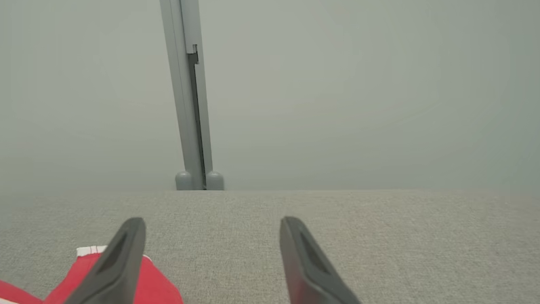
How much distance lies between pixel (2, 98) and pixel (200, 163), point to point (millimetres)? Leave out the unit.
466
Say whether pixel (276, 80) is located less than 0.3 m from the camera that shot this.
No.
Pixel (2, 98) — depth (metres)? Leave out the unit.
0.67
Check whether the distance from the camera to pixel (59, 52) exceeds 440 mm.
Yes.
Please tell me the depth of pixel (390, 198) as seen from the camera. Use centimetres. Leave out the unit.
41
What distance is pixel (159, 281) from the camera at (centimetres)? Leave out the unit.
22
